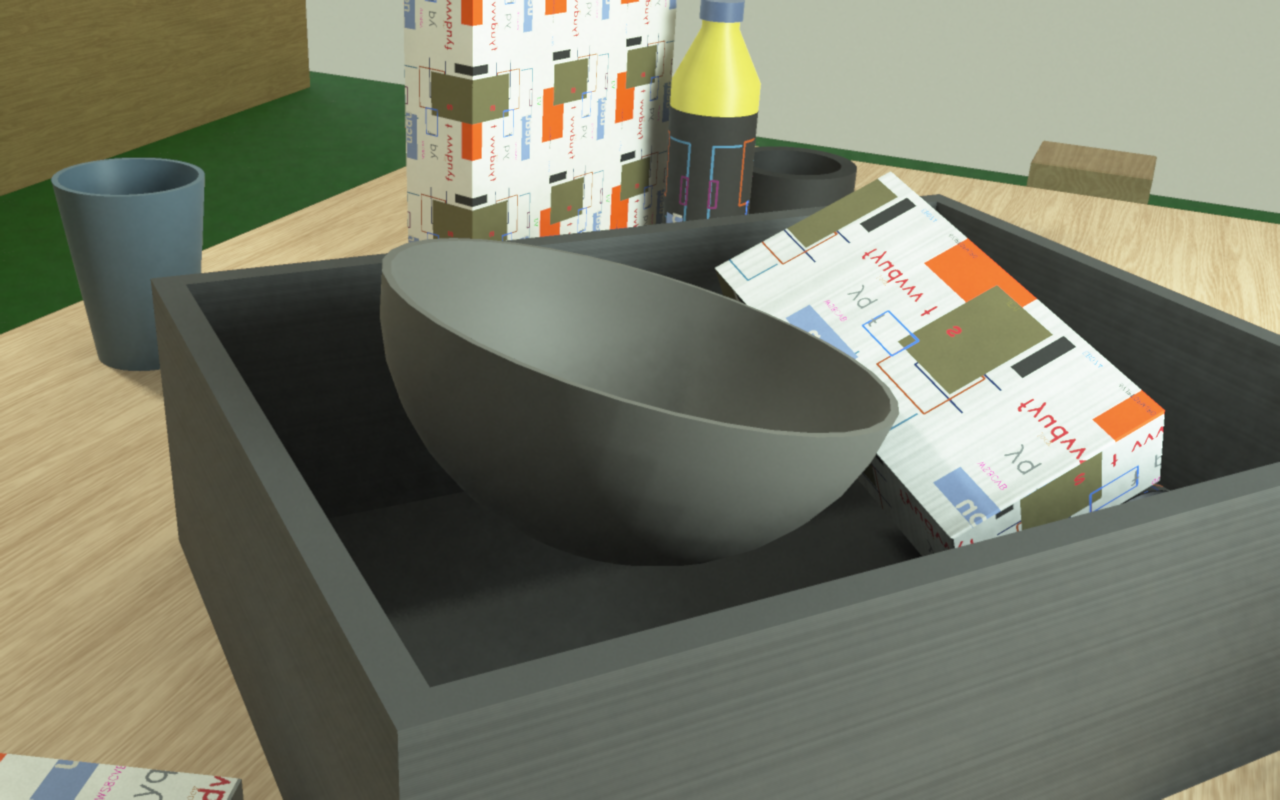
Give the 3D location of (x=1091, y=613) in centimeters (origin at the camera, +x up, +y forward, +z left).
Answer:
(-6.3, 38.4, -13.3)

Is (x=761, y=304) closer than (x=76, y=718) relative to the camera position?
No

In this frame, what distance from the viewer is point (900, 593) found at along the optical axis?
33.9 centimetres

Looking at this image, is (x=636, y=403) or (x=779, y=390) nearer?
(x=636, y=403)

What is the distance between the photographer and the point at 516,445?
37.9cm

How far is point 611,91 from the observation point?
886 millimetres

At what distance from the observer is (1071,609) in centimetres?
37.8

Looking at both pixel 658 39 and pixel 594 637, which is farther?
pixel 658 39

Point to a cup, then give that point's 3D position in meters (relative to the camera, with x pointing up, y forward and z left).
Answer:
[129,245], at (0.081, 0.682, 0.267)

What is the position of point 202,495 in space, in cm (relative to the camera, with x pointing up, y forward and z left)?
(-3.5, 48.0, 16.1)

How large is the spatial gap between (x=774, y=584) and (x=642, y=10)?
0.483 m

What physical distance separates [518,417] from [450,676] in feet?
0.499

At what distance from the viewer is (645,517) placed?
0.386 m

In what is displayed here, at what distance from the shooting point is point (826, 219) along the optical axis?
56.3 centimetres

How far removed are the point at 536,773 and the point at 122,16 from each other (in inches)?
179.57

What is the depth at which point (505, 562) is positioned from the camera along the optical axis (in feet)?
1.830

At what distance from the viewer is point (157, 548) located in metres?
0.558

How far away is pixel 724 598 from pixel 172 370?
0.779ft

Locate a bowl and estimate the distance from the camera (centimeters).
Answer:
(610,446), 36.9 centimeters
